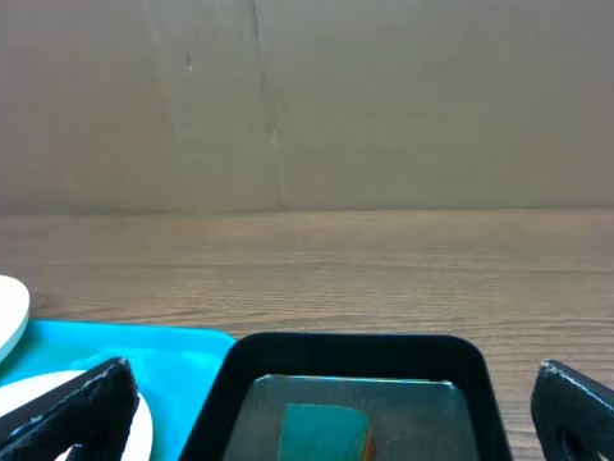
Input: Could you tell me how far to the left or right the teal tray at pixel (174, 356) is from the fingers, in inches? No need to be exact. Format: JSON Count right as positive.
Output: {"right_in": -6}
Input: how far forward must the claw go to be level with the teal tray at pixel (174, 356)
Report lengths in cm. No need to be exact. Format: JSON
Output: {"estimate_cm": 21}
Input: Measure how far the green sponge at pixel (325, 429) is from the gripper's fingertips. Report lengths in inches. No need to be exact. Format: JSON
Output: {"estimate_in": 7}
